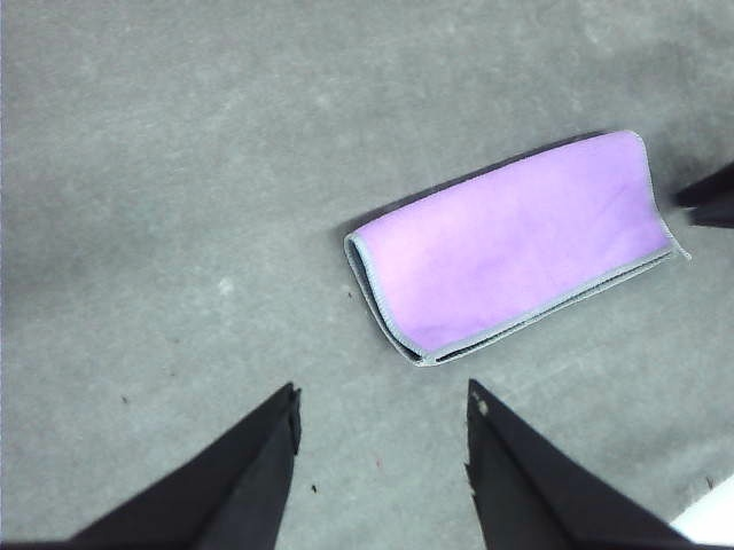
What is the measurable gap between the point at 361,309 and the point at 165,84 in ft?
0.633

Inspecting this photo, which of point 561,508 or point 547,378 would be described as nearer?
point 561,508

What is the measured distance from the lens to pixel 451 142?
1.289 feet

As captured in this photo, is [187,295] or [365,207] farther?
[365,207]

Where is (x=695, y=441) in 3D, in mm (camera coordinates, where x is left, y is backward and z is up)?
(-254, -424, -136)

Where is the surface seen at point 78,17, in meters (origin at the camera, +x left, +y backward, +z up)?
(0.188, -0.324, 0.160)

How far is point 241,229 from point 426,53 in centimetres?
19.6

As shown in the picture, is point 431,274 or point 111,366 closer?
point 111,366

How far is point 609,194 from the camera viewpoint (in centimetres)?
41.7

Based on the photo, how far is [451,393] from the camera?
0.365 m

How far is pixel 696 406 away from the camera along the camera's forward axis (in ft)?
1.409

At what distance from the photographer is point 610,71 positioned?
451 mm

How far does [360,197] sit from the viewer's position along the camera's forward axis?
0.365 meters

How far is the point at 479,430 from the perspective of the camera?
0.107m

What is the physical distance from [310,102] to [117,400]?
8.92 inches

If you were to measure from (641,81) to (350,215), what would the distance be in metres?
0.299

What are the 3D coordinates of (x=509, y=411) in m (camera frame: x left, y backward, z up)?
(-0.027, -0.110, -0.029)

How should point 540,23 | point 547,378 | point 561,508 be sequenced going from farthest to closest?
point 540,23 > point 547,378 > point 561,508

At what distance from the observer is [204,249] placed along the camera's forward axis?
329 mm

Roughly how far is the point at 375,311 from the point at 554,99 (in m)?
0.237

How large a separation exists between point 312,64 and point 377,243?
0.454 feet

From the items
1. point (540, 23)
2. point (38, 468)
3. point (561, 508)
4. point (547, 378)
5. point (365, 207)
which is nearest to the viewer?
point (561, 508)

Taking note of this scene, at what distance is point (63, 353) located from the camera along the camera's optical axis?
0.977 feet
